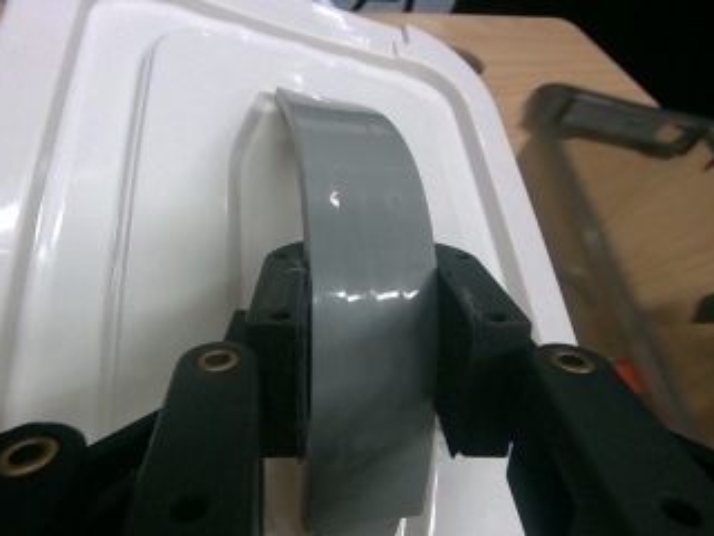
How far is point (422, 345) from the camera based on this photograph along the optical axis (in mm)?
89

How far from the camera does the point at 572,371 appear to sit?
7.1 centimetres

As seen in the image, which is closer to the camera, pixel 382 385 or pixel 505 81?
pixel 382 385

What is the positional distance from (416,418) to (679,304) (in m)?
0.39

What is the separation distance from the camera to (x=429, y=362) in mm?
90

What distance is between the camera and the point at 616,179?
47.7 cm

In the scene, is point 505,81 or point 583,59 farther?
point 583,59

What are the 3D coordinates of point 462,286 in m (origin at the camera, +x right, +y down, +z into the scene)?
(0.018, 0.003, 0.087)

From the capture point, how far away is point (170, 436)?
55mm

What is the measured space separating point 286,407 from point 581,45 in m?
0.70

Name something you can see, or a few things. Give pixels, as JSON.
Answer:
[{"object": "white lid", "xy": [72, 224]}]

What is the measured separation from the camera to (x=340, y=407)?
0.08m

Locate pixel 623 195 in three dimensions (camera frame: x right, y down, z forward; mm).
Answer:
(246, -67, 466)

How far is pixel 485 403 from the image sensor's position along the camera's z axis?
7.9cm

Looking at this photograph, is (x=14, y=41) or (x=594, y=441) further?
(x=14, y=41)

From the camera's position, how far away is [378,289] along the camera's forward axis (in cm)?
8.8

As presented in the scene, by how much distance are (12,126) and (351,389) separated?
0.10 metres

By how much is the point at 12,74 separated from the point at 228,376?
11.4 centimetres
